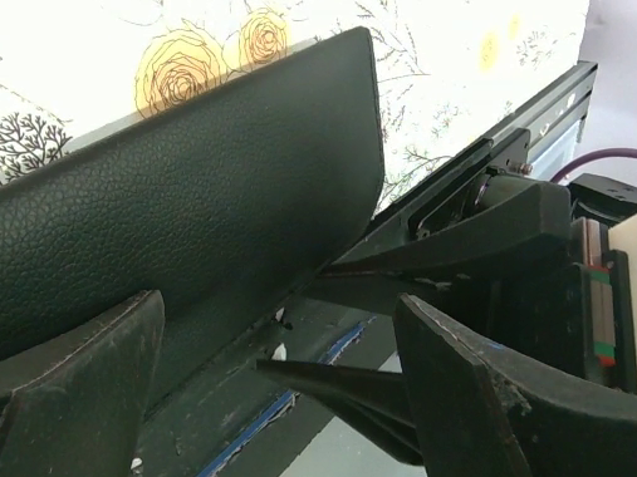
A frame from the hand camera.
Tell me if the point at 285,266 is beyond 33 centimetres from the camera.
no
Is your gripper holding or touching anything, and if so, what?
Apparently a flat, dark leathery item
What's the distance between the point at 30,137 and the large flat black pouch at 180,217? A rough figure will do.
5 centimetres
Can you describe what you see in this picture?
A flat, dark item with a leathery texture lies close to black gripper parts, with a white surface patterned with yellow flowers and dark line-drawn plants behind it.
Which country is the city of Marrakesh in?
Marrakesh is in Morocco.
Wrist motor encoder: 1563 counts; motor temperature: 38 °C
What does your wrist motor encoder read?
My wrist motor encoder reads 1563 counts.
